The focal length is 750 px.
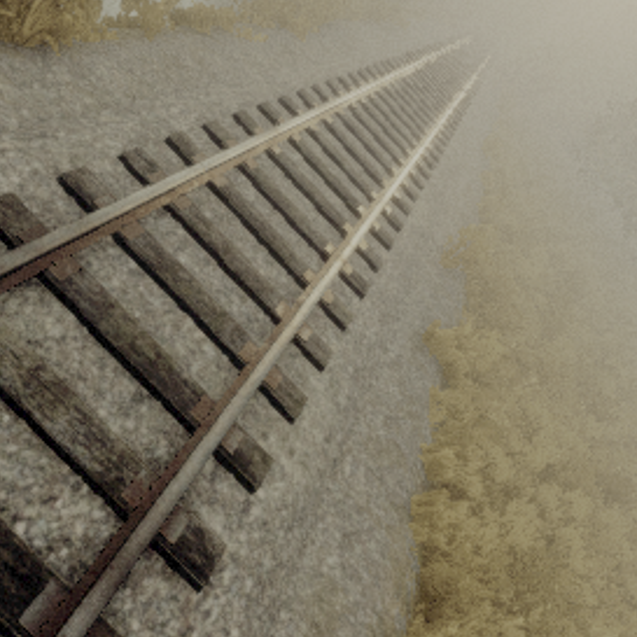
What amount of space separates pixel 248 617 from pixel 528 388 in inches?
354

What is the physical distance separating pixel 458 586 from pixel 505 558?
0.78 metres

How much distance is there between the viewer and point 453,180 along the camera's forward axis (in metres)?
17.6

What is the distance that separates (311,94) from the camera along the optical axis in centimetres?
1244

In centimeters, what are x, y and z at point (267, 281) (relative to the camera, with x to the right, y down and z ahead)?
(-49, -31, 679)

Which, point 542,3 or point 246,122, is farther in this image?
point 542,3

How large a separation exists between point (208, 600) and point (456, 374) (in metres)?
6.30

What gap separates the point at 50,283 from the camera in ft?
14.8

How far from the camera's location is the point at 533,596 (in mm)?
7704

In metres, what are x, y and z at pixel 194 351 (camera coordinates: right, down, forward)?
(-0.90, 0.25, 5.32)

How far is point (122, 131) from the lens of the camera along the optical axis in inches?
266

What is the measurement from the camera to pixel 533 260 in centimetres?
1911

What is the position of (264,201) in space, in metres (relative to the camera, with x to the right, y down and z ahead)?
(-0.61, -1.19, 8.13)

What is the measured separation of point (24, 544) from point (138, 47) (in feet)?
22.7

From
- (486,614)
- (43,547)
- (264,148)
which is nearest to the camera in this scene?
(43,547)

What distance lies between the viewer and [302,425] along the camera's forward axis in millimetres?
5763

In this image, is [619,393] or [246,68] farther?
[619,393]

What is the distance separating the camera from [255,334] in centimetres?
614

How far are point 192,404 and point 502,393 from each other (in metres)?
7.60

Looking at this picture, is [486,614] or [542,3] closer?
[486,614]

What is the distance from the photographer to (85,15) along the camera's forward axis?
838 cm

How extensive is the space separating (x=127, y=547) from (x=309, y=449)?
2.44 meters

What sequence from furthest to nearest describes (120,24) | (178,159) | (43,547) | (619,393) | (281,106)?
(619,393) > (281,106) > (120,24) > (178,159) > (43,547)
